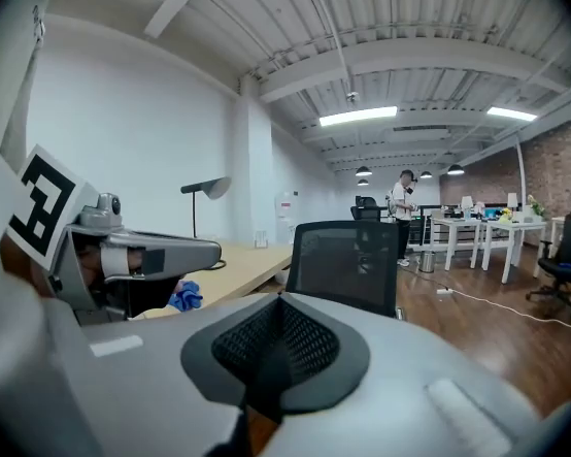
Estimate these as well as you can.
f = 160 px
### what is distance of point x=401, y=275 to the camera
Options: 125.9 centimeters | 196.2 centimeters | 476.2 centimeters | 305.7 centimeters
196.2 centimeters

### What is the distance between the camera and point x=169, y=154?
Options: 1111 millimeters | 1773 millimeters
1111 millimeters

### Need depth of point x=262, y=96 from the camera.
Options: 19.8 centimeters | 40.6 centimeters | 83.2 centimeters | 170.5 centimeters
170.5 centimeters

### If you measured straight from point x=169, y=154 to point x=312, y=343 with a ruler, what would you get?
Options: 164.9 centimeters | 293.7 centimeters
164.9 centimeters

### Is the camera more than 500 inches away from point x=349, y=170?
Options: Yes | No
No

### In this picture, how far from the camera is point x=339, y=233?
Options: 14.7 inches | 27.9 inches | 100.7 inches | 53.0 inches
27.9 inches

